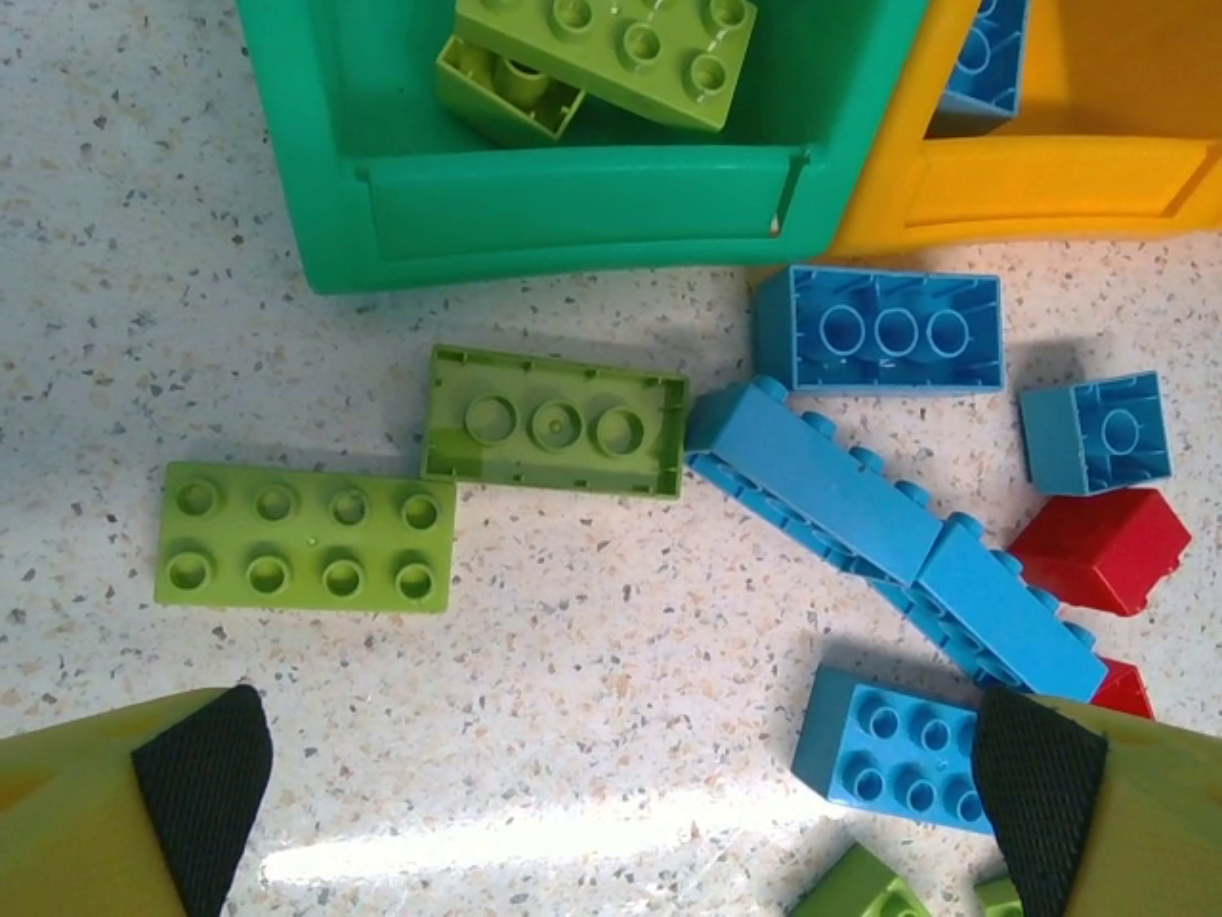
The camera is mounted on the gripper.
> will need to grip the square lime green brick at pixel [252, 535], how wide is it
It's about 31mm across.
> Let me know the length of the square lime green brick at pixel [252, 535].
63mm end to end.
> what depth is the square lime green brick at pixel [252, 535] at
The camera is 166mm from the square lime green brick at pixel [252, 535].
